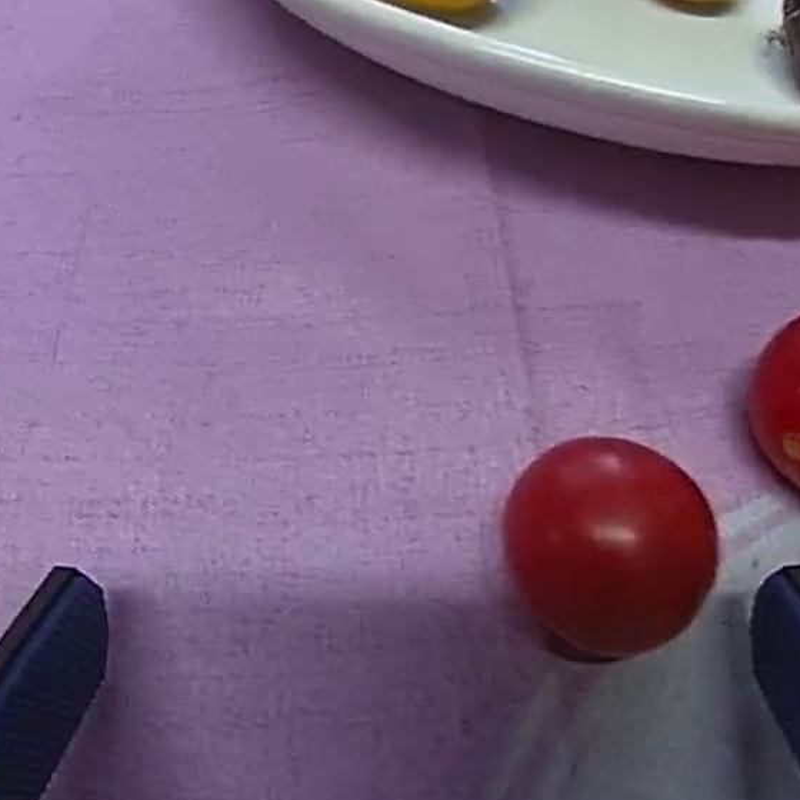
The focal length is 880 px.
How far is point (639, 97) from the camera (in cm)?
13.2
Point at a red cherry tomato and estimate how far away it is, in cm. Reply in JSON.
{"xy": [609, 545], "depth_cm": 10.7}
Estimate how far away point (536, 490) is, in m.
0.11
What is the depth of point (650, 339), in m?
0.15
